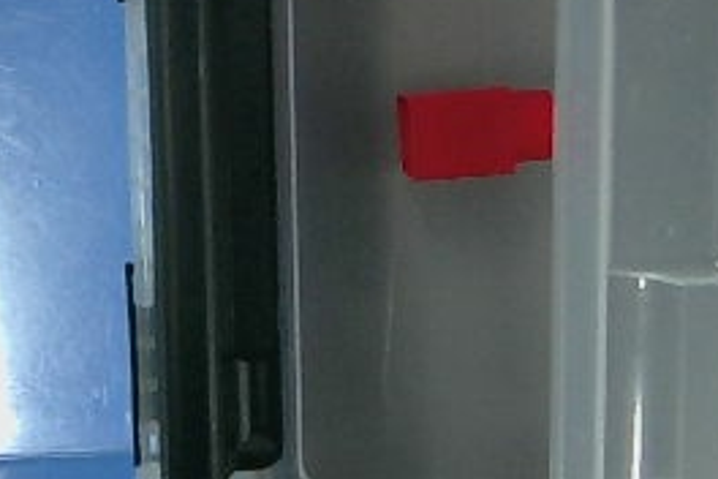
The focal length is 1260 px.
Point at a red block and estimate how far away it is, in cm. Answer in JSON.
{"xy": [466, 131], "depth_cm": 44.7}
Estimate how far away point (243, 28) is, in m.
0.32
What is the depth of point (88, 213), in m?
0.48
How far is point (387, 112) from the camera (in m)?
0.48
